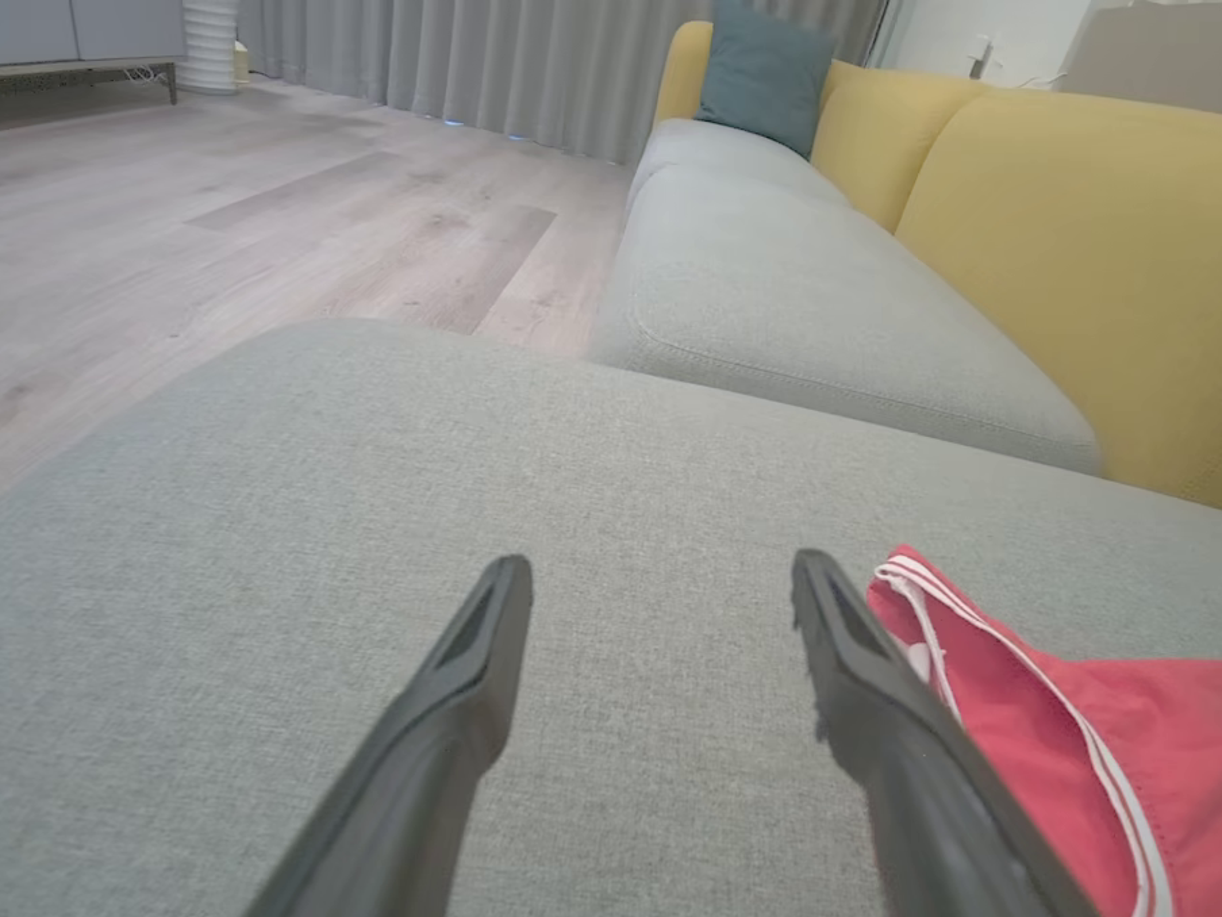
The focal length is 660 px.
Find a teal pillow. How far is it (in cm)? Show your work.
Location: (769, 58)
Opposite edges: (708, 65), (820, 90)
Apparent span = √((820 − 708)² + (90 − 65)²) = 115 px
Actual span ≈ 43.4 cm
Distance from the camera = focal length × actual span ÷ apparent span = 660 × 43.4 ÷ 115 = 249.1 cm
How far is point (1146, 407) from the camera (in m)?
0.719
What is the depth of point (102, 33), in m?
1.991
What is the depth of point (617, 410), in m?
0.409
